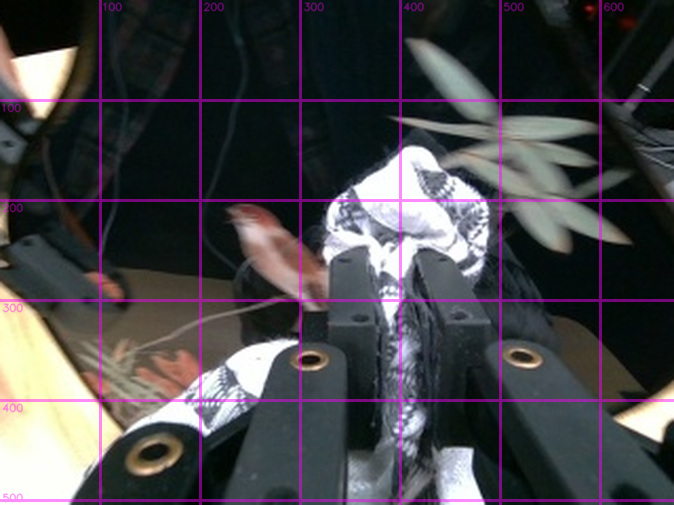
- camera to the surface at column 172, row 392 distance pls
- Estimated at 18.9 centimeters.
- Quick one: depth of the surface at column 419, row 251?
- 9.6 centimeters, roughly.
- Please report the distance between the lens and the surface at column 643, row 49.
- 174.5 centimeters from the camera.
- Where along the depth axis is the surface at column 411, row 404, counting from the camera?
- It's roughly 8.5 centimeters from the lens.
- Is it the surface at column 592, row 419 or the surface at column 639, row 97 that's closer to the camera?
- Closer: the surface at column 592, row 419
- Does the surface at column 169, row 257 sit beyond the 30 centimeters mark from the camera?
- No.
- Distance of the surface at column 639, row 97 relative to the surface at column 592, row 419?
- It comes to 224.0 centimeters.
